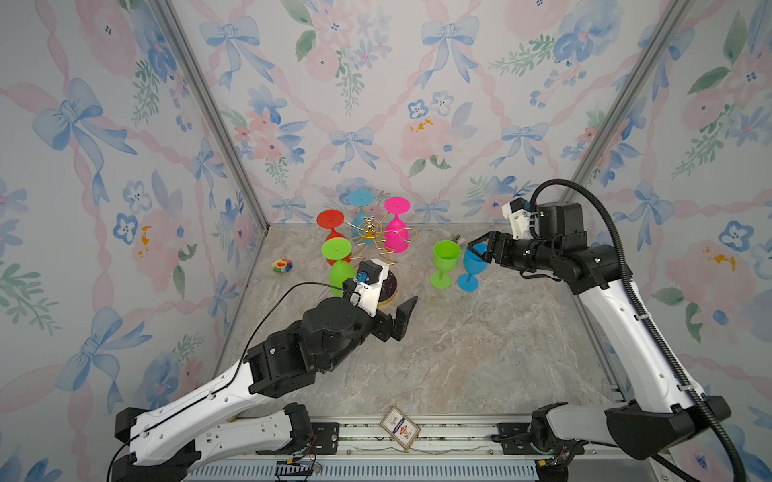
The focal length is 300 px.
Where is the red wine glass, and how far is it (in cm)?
(331, 219), 82.7 cm
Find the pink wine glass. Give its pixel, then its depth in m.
(396, 231), 0.813 m
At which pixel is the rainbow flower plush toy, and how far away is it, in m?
(280, 265), 1.085 m
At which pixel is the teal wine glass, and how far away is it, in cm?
(360, 199), 88.1 cm
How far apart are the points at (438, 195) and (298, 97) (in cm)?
58.2
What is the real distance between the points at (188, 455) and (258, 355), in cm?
23.2
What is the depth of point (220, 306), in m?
0.960
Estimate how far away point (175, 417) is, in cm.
40.8
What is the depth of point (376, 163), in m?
1.055
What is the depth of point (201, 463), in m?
0.489
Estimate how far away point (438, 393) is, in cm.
83.1
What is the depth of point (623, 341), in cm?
43.4
